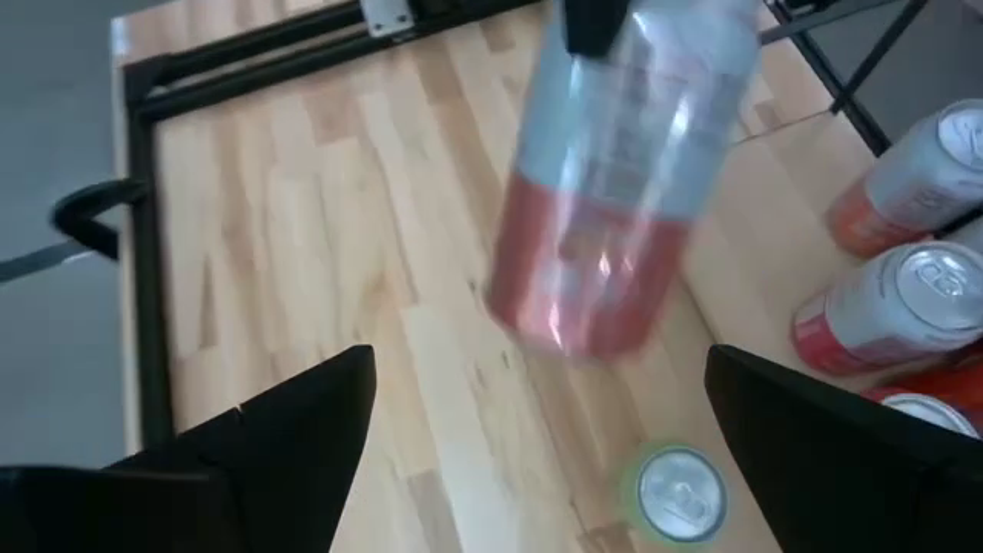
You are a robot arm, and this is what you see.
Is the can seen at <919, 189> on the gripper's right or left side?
right
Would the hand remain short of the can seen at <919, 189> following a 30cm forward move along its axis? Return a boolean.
false
